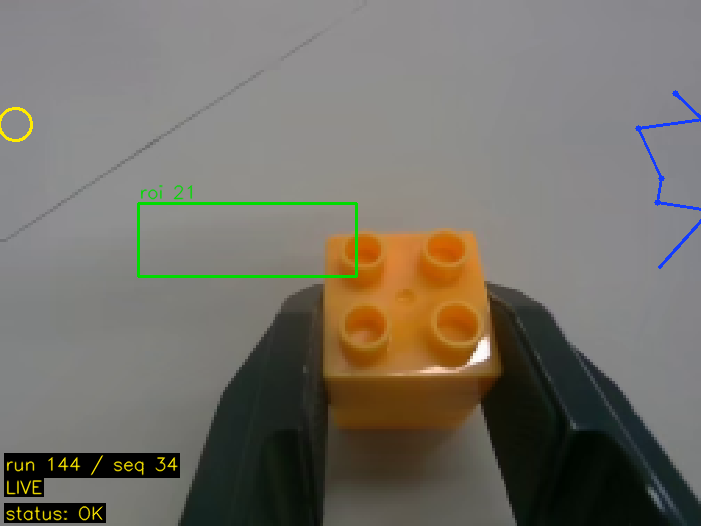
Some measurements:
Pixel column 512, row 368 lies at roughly 70 millimeters from the camera.
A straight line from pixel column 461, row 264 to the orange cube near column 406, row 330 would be 16 millimeters long.
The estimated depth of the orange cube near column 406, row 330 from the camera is 78 millimeters.
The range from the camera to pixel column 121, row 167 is 163 millimeters.
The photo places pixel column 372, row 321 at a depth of 78 millimeters.
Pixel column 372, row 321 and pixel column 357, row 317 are 3 millimeters apart.
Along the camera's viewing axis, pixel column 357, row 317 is 77 millimeters out.
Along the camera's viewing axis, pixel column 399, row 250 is 87 millimeters out.
